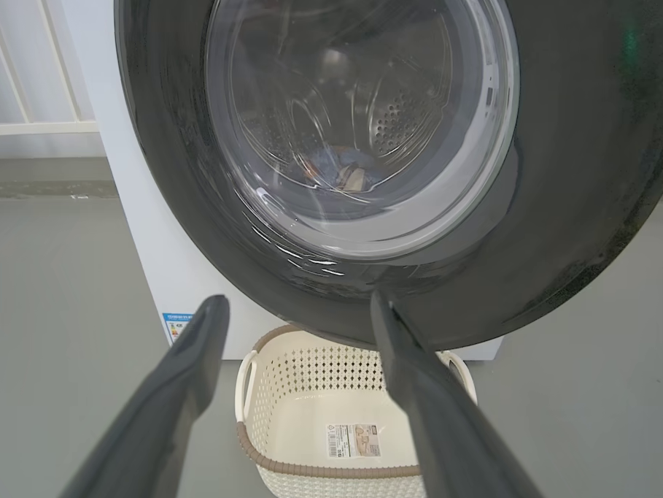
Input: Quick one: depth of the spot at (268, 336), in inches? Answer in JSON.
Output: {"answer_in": 20.5}
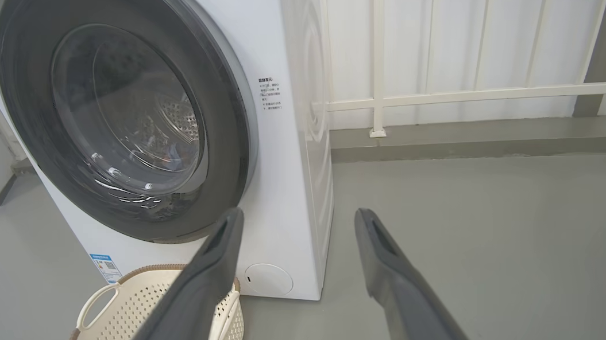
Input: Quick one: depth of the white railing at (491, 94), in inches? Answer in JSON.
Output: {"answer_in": 44.0}
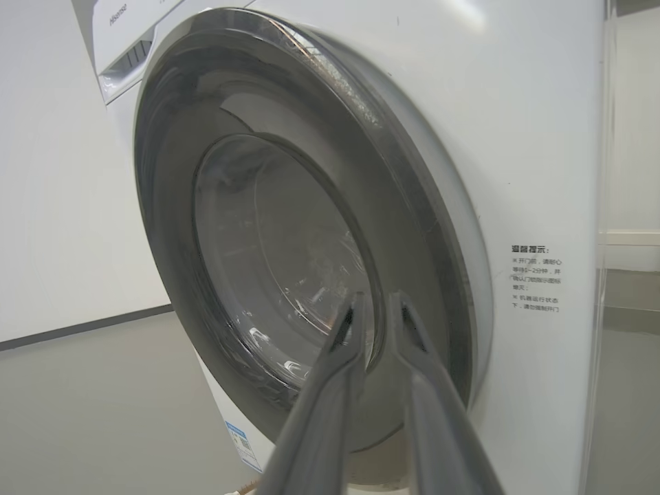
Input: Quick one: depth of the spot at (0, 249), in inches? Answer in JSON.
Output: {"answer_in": 55.9}
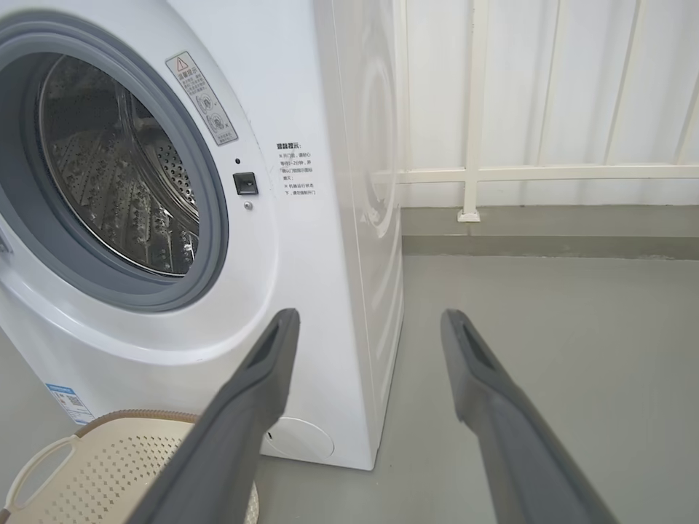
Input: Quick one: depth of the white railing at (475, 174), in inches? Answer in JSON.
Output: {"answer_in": 40.5}
